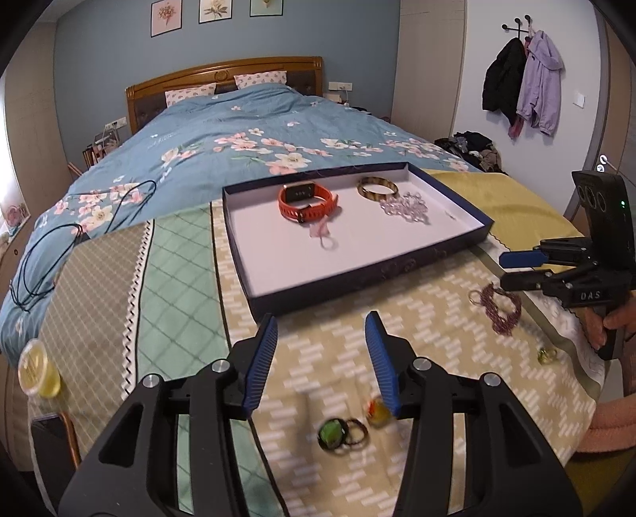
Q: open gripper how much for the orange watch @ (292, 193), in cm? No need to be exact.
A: 7 cm
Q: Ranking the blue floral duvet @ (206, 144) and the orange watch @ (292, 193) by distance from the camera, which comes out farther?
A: the blue floral duvet
